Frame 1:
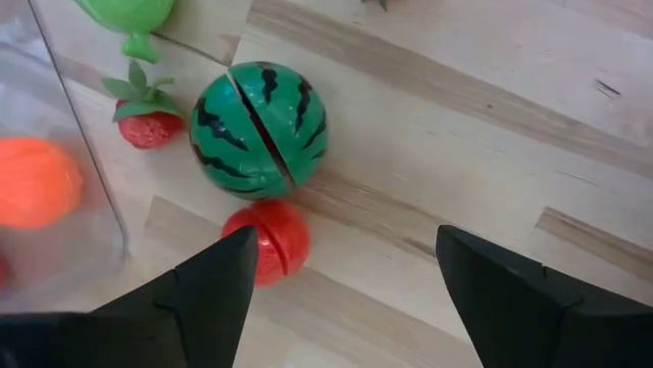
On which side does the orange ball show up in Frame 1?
left

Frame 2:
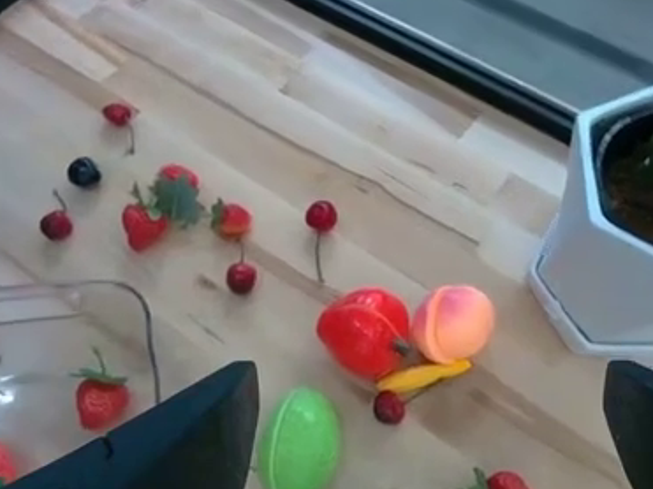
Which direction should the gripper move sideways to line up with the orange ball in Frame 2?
right

